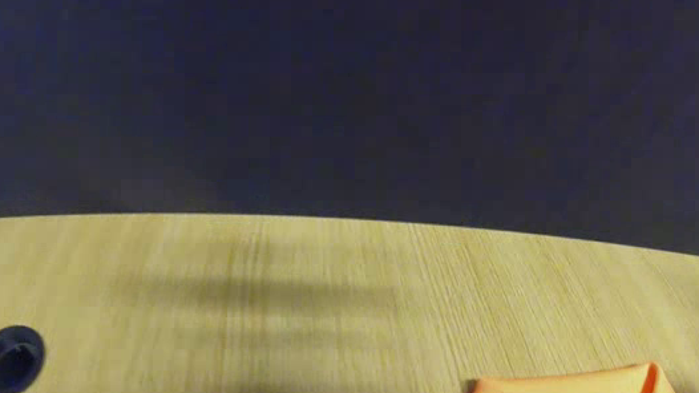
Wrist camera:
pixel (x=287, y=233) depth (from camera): 31.8 cm
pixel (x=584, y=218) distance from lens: 33.8 cm
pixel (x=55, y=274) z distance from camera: 25.7 cm
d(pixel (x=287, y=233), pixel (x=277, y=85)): 12.9 cm
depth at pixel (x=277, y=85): 24.7 cm
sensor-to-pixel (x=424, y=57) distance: 23.8 cm
